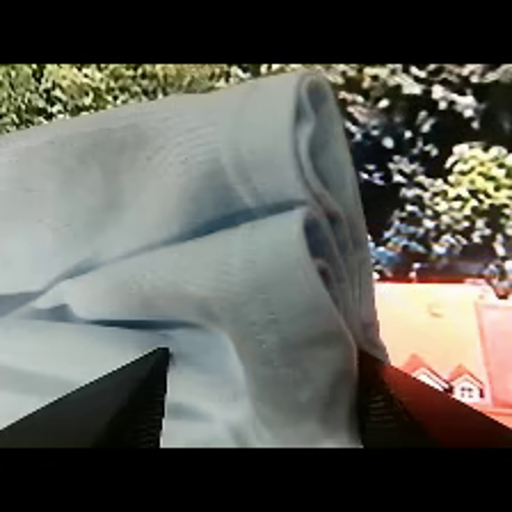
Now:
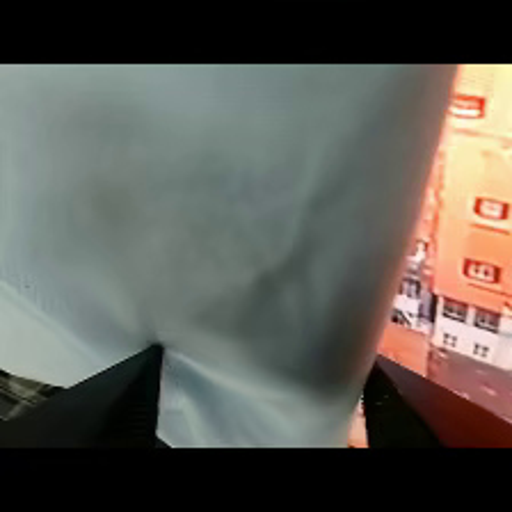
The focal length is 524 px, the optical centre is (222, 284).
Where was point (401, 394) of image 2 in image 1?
on the gripper
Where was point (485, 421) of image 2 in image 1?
on the gripper
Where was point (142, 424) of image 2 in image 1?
on the gripper
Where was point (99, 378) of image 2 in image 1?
on the gripper
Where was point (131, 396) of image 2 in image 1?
on the gripper
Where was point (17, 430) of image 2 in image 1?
on the gripper
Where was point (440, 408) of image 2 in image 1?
on the gripper
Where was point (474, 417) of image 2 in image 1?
on the gripper
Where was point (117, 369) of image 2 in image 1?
on the gripper
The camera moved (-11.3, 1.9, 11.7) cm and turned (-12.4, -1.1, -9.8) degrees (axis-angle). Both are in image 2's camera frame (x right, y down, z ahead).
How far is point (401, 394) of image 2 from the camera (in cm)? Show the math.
Same point in image 1: it moves with the camera, so can't triangulate
Depth by eye ≈ 13.1 cm
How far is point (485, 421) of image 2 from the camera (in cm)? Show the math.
Same point in image 1: it moves with the camera, so can't triangulate
Depth by eye ≈ 11.1 cm
